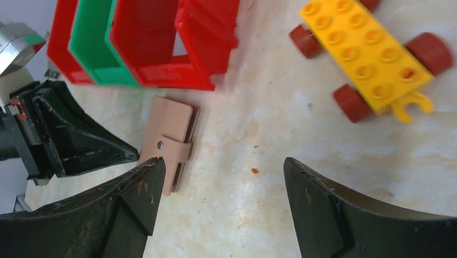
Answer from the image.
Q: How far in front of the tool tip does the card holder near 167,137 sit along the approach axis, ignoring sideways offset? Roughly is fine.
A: 0.08 m
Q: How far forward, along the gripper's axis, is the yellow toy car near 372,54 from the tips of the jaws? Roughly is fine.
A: 0.05 m
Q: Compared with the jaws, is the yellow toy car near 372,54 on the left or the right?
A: Right
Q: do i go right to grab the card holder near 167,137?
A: No
